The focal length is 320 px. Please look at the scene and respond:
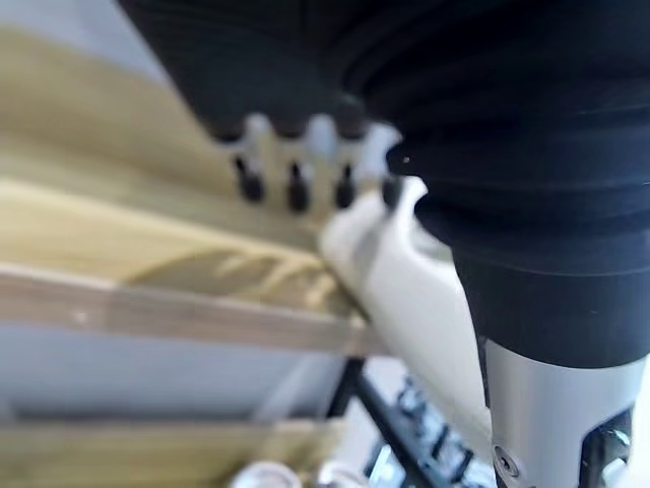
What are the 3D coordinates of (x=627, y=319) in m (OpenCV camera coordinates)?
(0.070, 0.014, 0.075)

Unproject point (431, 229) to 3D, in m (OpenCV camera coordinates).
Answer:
(0.025, -0.008, 0.079)

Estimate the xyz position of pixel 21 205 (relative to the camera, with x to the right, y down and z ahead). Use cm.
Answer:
(-14.8, -2.7, 15.1)

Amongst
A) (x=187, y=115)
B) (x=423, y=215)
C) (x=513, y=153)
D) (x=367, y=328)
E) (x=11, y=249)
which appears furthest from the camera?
(x=187, y=115)

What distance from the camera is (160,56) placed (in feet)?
0.260

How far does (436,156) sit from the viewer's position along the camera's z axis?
6.5 cm

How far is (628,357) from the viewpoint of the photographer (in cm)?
8.0

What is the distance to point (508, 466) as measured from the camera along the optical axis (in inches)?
4.64

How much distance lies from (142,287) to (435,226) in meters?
0.117

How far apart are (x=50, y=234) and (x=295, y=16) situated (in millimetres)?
148

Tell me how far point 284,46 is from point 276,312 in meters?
0.116

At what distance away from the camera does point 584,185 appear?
0.177 feet

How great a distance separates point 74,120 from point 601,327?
1.155 ft

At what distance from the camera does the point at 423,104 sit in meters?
0.064

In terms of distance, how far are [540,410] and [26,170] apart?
30.9 cm

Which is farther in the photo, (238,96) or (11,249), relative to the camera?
(11,249)

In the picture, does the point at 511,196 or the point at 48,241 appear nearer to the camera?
the point at 511,196

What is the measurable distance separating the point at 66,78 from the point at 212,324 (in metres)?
0.264

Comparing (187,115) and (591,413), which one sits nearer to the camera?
(591,413)

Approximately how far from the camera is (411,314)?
7.44 inches

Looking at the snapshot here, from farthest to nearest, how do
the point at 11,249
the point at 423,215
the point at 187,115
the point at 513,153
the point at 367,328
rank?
the point at 187,115 > the point at 367,328 > the point at 11,249 > the point at 423,215 > the point at 513,153

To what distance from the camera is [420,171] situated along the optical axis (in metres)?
0.071

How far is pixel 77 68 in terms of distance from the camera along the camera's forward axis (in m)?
0.258
